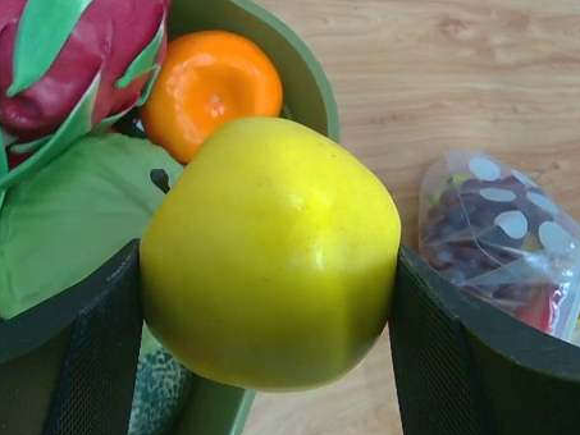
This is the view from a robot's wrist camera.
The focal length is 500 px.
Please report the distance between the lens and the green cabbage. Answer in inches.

7.3 in.

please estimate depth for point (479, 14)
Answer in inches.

24.0 in.

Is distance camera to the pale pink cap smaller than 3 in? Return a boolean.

No pale pink cap in view, so I can't say.

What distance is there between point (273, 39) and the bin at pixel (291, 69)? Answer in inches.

0.8 in.

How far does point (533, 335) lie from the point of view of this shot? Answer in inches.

3.3 in.

